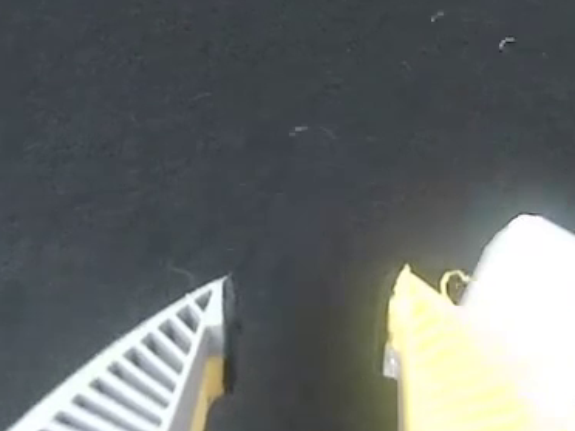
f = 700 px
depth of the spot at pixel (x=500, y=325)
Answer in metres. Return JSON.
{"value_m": 0.162}
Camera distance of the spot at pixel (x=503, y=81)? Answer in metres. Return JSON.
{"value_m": 0.213}
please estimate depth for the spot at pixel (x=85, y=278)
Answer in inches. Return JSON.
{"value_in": 6.9}
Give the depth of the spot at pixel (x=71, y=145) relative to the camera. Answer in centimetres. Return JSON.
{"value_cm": 18.9}
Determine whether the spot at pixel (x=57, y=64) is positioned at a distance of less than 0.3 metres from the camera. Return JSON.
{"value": true}
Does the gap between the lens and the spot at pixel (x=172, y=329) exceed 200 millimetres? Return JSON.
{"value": false}
